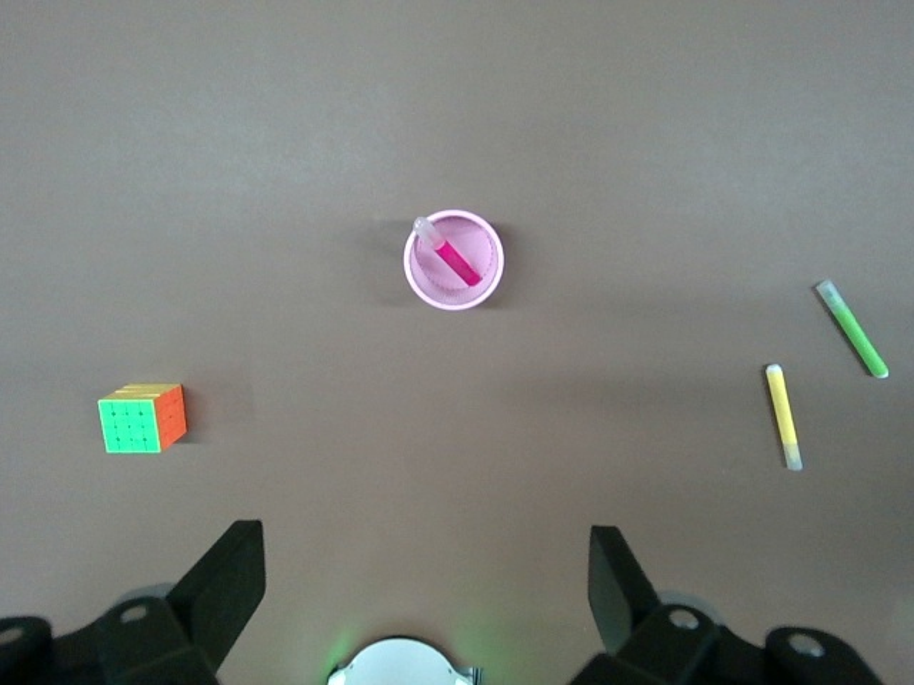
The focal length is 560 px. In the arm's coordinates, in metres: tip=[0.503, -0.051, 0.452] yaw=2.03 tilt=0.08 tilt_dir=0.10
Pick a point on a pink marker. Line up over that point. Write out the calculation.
Pink marker: pixel (423, 227)
Going straight down, the gripper lands at: (463, 337)
Offset right in the image: about -0.030 m
Offset up in the image: about 0.113 m
Image right, in the arm's axes = (cos(yaw), sin(yaw)) = (cos(2.03), sin(2.03)) = (-0.443, 0.896)
Image up, in the arm's axes = (-sin(yaw), cos(yaw)) = (-0.896, -0.443)
Move = offset right * image right + offset up * image up = -0.030 * (-0.443, 0.896) + 0.113 * (-0.896, -0.443) = (-0.088, -0.077) m
Goal = tip + move = (0.503, -0.051) + (-0.088, -0.077) = (0.415, -0.128) m
Length of the move = sqrt((-0.088)^2 + (-0.077)^2) = 0.117 m
Lined up before the move (within 0.02 m)? 0.117 >= 0.02, so no
